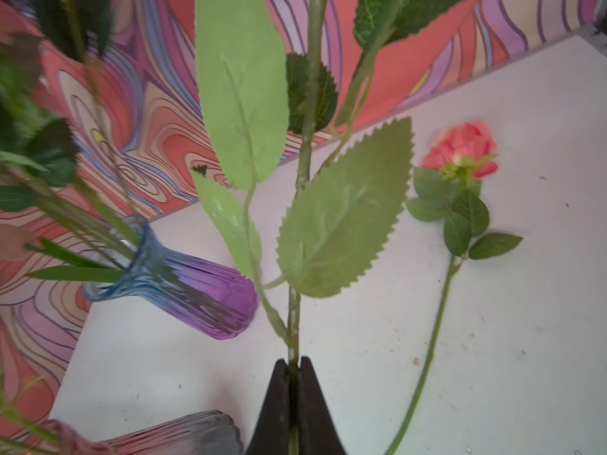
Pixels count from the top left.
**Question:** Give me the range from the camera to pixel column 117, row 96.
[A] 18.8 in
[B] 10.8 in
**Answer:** [A]

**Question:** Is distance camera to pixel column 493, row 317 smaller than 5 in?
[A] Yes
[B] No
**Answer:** [B]

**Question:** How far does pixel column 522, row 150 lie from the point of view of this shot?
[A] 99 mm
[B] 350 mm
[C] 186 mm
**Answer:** [B]

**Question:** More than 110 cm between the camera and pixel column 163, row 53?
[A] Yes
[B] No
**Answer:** [B]

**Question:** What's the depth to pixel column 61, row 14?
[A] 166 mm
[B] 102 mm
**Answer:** [A]

